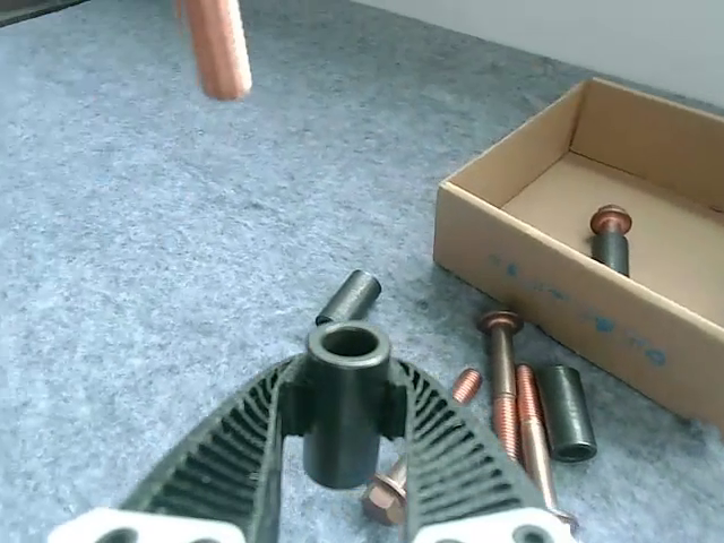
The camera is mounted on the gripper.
(1) how far between pixel column 358, row 294 and pixel column 515, row 329
A) 12.9 cm
B) 7.5 cm
Solution: B) 7.5 cm
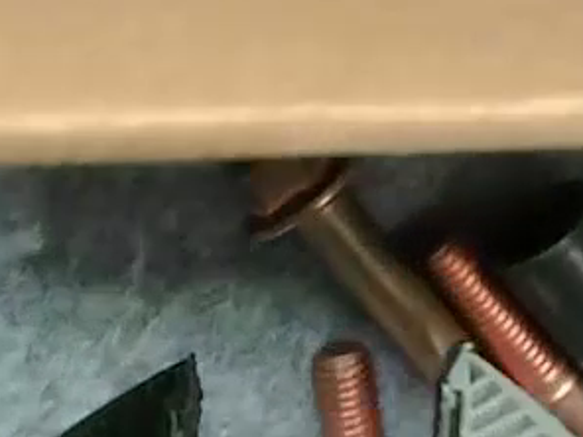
(2) how far between pixel column 428, row 103 and pixel column 310, row 63
A) 1.2 cm
B) 2.6 cm
Solution: A) 1.2 cm
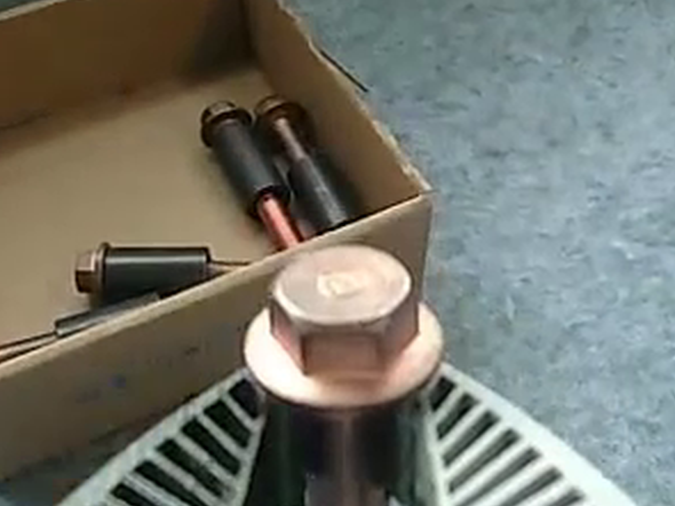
(3) how far between pixel column 126, row 30 and pixel column 186, row 12
A) 0.8 cm
B) 1.4 cm
C) 2.4 cm
Solution: C) 2.4 cm
